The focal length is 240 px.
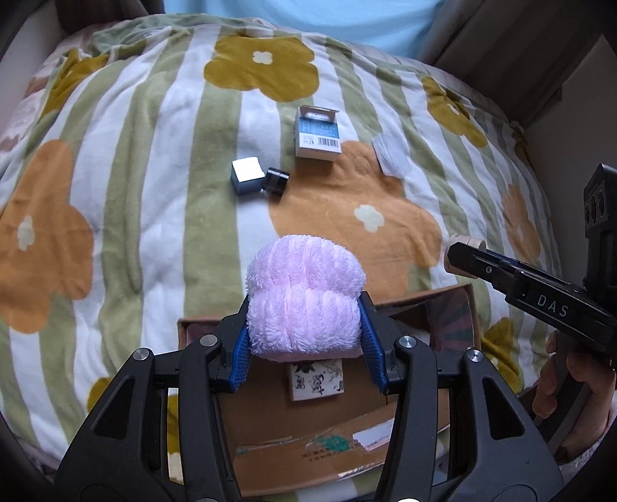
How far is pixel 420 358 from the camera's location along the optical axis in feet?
0.212

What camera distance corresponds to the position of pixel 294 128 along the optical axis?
1.175 feet

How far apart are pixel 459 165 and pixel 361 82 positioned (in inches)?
12.10

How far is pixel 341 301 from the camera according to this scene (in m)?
0.099

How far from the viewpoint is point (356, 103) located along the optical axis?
1.415ft

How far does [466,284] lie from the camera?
9.33 inches

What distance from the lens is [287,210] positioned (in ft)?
1.069

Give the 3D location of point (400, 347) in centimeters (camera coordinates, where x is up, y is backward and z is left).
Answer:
(-3.8, -7.1, -3.2)

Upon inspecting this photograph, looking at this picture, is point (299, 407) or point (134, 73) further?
point (134, 73)

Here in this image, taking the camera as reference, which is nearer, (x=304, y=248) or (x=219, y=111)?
(x=304, y=248)

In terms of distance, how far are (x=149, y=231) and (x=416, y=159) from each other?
49.4cm

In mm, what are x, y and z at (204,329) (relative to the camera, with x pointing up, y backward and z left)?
(-72, -164, 81)

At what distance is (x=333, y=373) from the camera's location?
0.785 ft

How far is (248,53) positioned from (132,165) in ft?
1.165

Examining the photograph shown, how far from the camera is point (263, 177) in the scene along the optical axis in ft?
1.017

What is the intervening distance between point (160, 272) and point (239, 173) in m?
0.165

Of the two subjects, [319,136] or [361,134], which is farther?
[361,134]

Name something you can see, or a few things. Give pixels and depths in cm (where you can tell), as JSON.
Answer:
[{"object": "small blue box", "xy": [244, 176], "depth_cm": 30.1}, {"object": "black cap", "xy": [276, 183], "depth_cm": 31.9}, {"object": "small printed white pack", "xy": [314, 380], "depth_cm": 23.1}, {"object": "blue-and-white carton", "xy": [317, 133], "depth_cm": 33.7}, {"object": "open cardboard box", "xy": [328, 421], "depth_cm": 22.8}, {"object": "clear plastic case", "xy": [391, 156]}]
